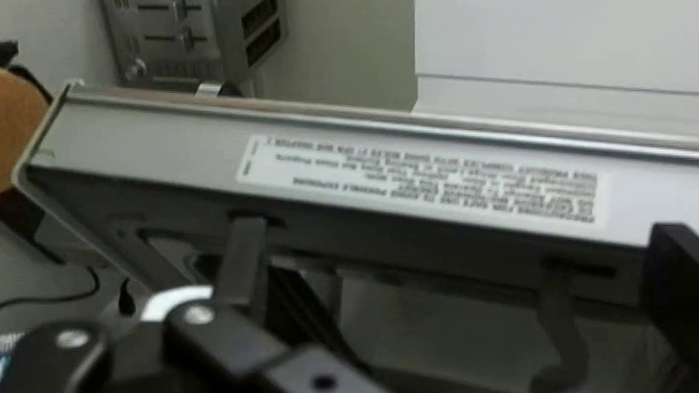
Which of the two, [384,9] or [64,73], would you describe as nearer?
[64,73]

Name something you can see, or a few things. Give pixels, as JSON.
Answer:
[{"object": "door", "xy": [163, 146]}, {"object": "printed label", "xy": [421, 181]}]

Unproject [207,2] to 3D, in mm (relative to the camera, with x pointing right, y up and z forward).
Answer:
(-196, 268, 951)

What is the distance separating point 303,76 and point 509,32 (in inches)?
20.25

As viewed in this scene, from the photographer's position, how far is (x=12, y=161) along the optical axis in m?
0.594

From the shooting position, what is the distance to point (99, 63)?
1021 mm

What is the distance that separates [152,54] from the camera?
1014 mm

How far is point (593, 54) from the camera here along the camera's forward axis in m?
0.813

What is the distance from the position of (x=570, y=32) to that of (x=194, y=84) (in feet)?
1.736

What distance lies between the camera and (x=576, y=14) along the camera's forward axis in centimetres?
79.2

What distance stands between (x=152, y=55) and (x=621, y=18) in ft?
2.080

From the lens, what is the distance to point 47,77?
0.923 metres

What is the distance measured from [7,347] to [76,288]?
0.599 feet

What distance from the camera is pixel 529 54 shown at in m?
0.835

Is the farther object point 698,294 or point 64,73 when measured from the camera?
point 64,73

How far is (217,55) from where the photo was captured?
0.992 metres

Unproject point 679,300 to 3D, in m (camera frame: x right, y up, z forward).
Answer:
(0.068, -0.021, 0.148)
